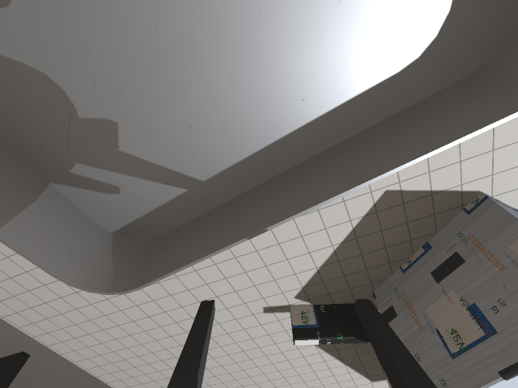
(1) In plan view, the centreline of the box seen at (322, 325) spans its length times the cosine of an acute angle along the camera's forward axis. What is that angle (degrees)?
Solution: Roughly 86 degrees
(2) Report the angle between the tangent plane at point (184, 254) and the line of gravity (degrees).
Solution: Roughly 0 degrees
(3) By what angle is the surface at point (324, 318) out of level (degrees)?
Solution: Roughly 90 degrees
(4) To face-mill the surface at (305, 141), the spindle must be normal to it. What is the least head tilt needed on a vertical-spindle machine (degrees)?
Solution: Roughly 0 degrees
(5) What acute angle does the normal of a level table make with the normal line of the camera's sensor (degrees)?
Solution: Roughly 32 degrees
